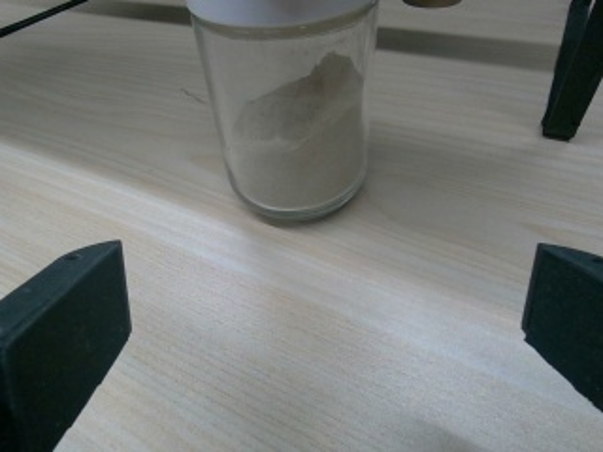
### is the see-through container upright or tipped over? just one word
upright

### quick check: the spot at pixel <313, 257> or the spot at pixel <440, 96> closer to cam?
The spot at pixel <313, 257>

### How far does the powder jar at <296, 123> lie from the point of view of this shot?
About 148 millimeters

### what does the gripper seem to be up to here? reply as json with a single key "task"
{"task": "reaching for a jar of powder"}

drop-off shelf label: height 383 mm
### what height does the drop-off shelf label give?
383 mm

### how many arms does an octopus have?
eight arms

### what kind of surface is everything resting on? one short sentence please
it's a pale surface with a wood-grain look.

